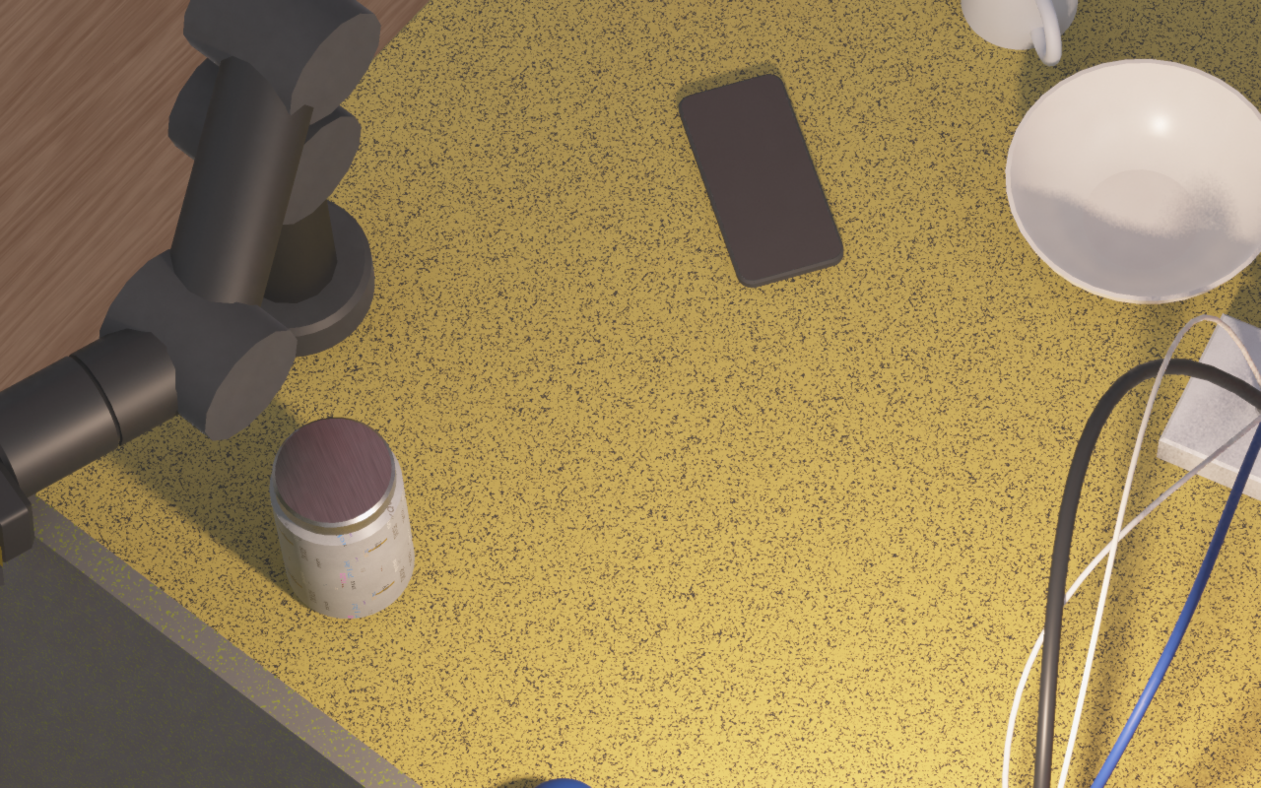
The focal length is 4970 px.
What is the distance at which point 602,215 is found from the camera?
3.164 m

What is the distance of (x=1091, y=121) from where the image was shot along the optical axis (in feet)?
10.358

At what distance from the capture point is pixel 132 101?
4.219 metres

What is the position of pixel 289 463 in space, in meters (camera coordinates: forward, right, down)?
(2.944, -0.202, 0.041)

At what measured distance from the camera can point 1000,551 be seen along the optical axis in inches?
119.91

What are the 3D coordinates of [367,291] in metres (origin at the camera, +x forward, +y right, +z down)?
(3.116, -0.165, -0.065)

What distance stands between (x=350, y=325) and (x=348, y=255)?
44mm

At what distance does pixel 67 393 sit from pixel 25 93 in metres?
1.421

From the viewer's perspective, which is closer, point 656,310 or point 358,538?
point 358,538

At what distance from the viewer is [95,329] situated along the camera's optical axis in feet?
13.511

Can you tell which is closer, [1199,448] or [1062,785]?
[1062,785]

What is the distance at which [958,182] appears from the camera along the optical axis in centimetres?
316.7

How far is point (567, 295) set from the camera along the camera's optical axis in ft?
10.295

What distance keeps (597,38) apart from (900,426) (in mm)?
343

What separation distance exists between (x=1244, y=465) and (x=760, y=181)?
1.274 ft

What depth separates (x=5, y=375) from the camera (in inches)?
161.44
